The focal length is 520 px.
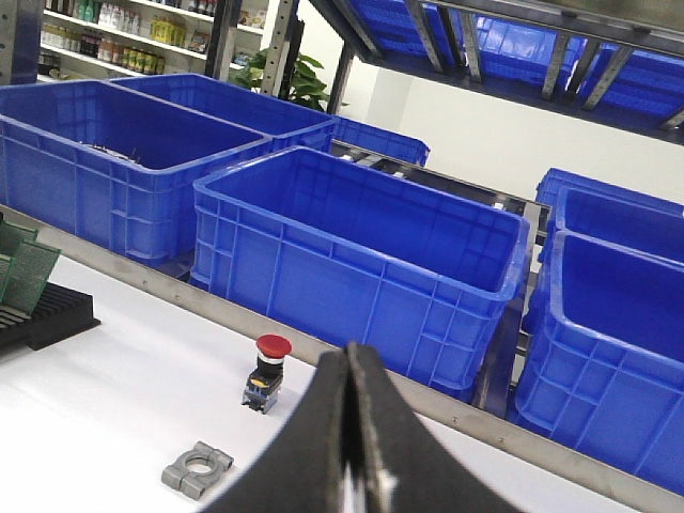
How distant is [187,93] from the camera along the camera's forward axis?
1345 millimetres

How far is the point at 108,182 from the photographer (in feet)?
2.406

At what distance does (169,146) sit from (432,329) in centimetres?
68.1

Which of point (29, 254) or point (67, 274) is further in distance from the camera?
point (67, 274)

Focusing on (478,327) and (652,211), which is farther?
(652,211)

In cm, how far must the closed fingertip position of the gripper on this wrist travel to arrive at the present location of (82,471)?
41.8

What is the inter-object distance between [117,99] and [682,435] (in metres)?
1.063

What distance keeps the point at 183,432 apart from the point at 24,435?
0.440 feet

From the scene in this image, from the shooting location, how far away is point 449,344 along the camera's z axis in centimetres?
61.6

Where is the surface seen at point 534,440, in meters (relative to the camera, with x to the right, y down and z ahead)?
(0.224, 0.224, 0.605)

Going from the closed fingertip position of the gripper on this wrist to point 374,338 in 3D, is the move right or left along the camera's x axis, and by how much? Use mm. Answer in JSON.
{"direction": "right", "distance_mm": 42}

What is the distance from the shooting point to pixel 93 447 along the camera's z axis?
0.467 m

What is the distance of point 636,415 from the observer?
22.07 inches

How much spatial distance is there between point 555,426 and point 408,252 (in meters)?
0.392

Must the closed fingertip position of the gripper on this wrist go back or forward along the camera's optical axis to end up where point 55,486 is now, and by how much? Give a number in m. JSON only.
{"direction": "forward", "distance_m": 0.303}

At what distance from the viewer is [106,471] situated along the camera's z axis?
44.6 cm

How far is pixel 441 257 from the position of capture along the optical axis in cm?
90.0

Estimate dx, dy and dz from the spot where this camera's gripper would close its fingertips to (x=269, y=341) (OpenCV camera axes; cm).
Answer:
(-7.7, 7.2, 44.7)

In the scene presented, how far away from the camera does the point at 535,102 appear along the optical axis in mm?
2287

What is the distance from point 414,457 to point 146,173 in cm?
69.0

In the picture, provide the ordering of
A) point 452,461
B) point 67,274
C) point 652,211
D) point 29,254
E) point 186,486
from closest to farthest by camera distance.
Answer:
point 452,461, point 186,486, point 29,254, point 67,274, point 652,211

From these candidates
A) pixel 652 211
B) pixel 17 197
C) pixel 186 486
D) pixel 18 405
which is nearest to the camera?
pixel 186 486

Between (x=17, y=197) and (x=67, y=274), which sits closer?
(x=67, y=274)

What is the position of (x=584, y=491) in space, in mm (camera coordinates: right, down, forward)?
(271, 272, 586)

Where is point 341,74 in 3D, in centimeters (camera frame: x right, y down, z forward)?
(1.2, -77.8, 241.3)

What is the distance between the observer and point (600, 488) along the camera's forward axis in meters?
0.591

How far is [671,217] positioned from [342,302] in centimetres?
75.9
